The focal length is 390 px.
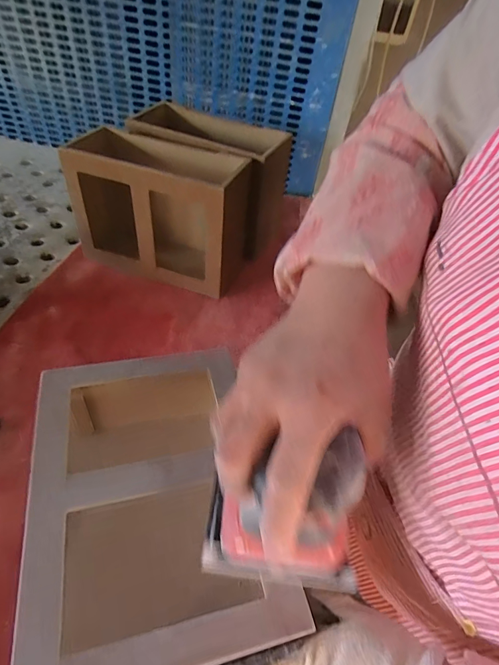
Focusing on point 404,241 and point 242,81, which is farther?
point 242,81

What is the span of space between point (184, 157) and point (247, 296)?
0.849 feet

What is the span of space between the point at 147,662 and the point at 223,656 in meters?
0.05

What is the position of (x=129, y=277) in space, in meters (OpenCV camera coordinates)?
(-0.218, -0.098, 0.706)

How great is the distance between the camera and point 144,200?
2.004ft

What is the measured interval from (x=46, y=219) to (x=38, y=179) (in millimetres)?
184

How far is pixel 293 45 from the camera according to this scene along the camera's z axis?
2.611ft

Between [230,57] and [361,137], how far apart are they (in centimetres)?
72.6

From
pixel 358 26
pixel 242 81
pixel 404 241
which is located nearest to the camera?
pixel 404 241

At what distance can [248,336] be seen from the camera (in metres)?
0.61

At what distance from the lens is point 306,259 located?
26.1 cm

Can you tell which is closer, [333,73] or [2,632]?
[2,632]

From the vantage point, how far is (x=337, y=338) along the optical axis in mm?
230

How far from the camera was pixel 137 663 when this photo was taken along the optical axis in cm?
24.6

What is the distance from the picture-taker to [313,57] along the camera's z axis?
2.645 ft

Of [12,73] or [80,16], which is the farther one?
[12,73]

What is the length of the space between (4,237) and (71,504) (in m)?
0.66

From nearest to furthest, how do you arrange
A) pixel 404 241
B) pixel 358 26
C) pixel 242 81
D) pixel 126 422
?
pixel 404 241 → pixel 126 422 → pixel 358 26 → pixel 242 81

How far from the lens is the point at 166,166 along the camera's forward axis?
0.68 m

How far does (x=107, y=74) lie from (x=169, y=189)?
53.9cm

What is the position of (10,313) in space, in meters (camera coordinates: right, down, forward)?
(-0.386, -0.029, 0.626)

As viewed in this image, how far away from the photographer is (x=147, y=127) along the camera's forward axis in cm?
69.1

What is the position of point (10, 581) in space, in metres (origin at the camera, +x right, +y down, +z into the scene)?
(-0.236, 0.246, 0.373)
